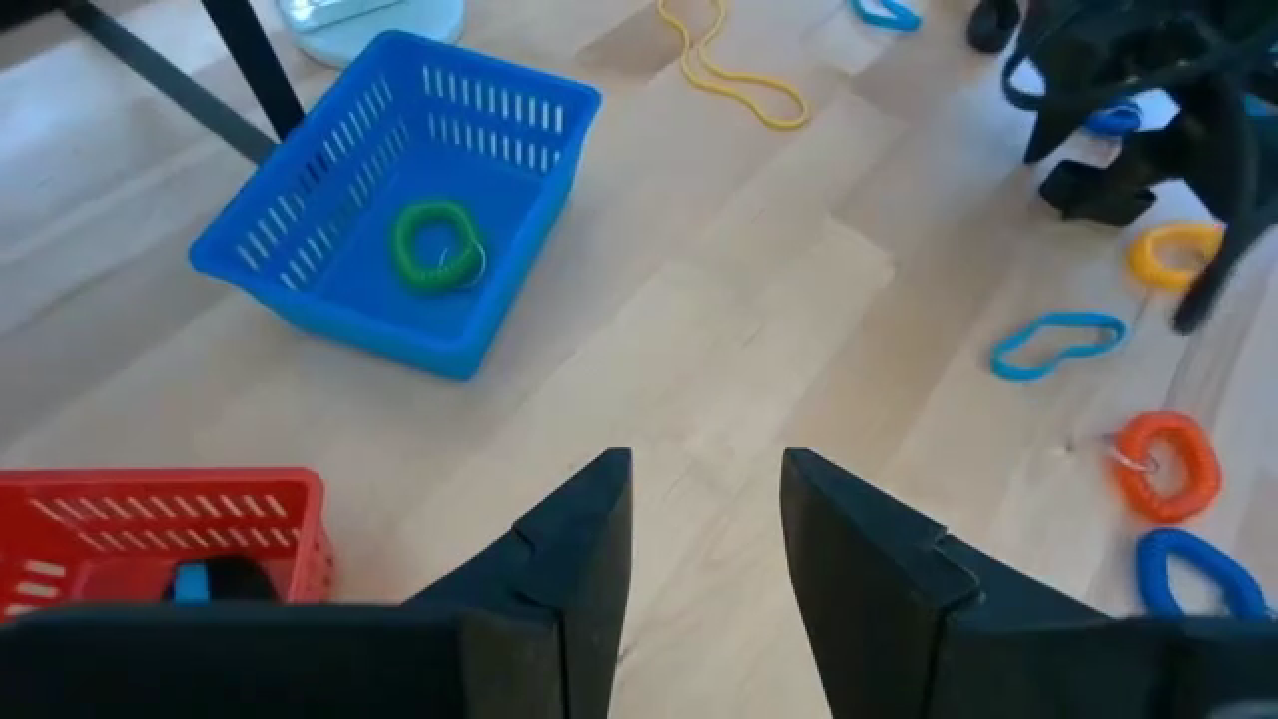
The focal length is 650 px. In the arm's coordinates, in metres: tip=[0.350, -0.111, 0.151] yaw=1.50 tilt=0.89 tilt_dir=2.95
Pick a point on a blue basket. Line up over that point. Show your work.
Blue basket: pixel (380, 200)
Going straight down, the gripper lands at: (614, 628)
Error right in the image ≈ -0.124 m
Error up in the image ≈ 0.201 m
Image right, in the arm's axes = (cos(yaw), sin(yaw)) = (cos(1.50), sin(1.50)) = (0.071, 0.997)
Image up, in the arm's axes = (-sin(yaw), cos(yaw)) = (-0.997, 0.071)
Move = error right * image right + error up * image up = -0.124 * (0.071, 0.997) + 0.201 * (-0.997, 0.071) = (-0.209, -0.109) m
Goal = tip + move = (0.350, -0.111) + (-0.209, -0.109) = (0.141, -0.220) m
Distance to move = sqrt((-0.209)^2 + (-0.109)^2) = 0.236 m
Lined up to begin with (within 0.02 m)? 0.236 >= 0.02, so no
